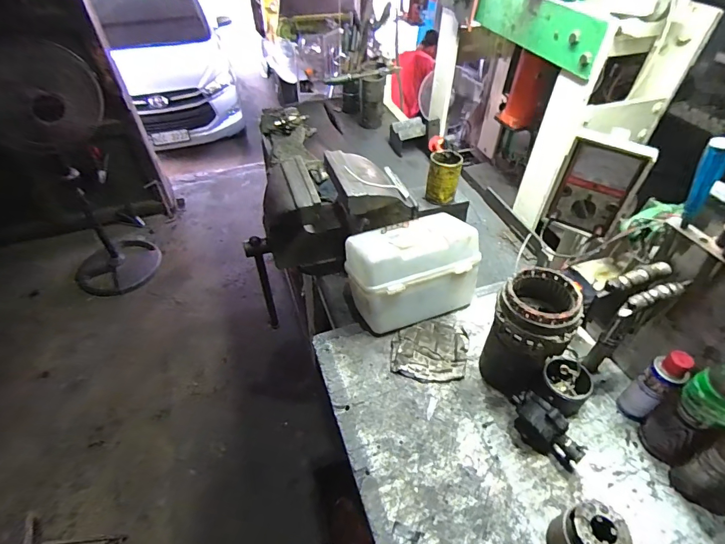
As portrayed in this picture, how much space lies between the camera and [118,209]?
2.173 meters

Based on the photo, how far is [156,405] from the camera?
1.555 m

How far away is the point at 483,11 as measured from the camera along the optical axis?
4.025ft

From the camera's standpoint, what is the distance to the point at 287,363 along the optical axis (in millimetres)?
1683

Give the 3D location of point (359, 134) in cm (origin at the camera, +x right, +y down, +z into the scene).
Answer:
(-1.3, -56.1, 160.2)

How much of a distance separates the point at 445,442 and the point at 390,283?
31.1 cm

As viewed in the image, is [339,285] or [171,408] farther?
[171,408]

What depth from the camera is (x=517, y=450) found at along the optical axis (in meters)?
0.699

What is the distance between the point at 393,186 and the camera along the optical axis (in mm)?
969

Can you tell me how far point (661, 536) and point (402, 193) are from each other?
0.786m

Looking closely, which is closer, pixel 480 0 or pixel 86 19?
pixel 480 0

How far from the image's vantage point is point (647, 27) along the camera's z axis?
1.087m

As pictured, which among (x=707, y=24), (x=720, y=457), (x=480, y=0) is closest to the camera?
(x=720, y=457)

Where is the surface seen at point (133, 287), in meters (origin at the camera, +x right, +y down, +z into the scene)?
(-1.159, 0.080, 1.990)

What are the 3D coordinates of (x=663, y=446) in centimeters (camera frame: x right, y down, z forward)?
(51.7, 29.9, 67.4)

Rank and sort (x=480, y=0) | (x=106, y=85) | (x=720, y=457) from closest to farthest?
(x=720, y=457)
(x=480, y=0)
(x=106, y=85)

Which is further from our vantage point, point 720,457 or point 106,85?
point 106,85

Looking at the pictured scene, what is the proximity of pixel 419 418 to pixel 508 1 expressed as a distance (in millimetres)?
1142

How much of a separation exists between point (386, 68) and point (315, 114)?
1.522 ft

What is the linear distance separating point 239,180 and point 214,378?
1564mm

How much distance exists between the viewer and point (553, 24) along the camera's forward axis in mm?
990

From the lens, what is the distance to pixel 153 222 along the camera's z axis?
236.0 cm

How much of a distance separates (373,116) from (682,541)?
4.839ft
